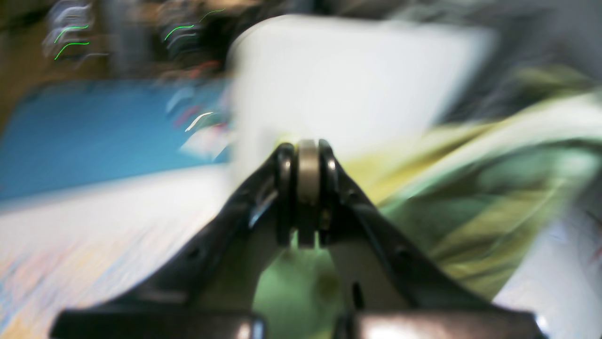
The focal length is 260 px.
[request] Which is further into the scene, point (291, 42) or point (86, 110)? Reply in plain English.
[reply] Of point (291, 42) and point (86, 110), the more remote from the camera is point (86, 110).
[request] Quick one: point (533, 285) nearer the lens than point (23, 319)? True or false?
[reply] False.
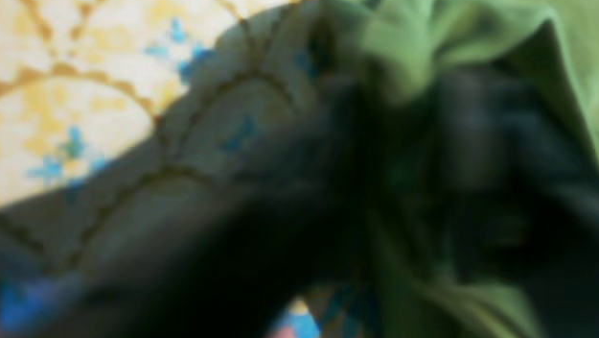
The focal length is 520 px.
[request] Which is further into the scene, point (41, 205) or point (218, 133)? Reply in plain English.
[reply] Of point (41, 205) and point (218, 133), the more remote from the camera is point (218, 133).
